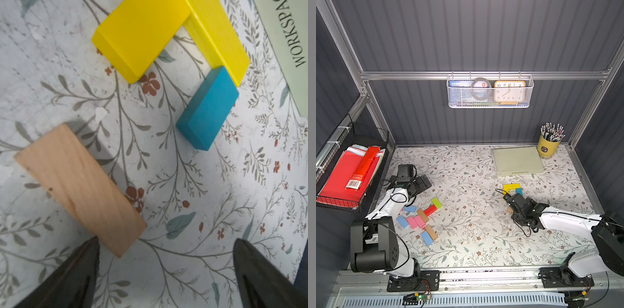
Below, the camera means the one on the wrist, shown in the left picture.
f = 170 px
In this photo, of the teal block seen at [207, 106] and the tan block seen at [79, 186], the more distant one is the teal block.
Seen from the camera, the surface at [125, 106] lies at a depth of 11.3 cm.
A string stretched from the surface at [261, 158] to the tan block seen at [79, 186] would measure 20.3 cm.
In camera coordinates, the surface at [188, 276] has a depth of 15.8 cm.
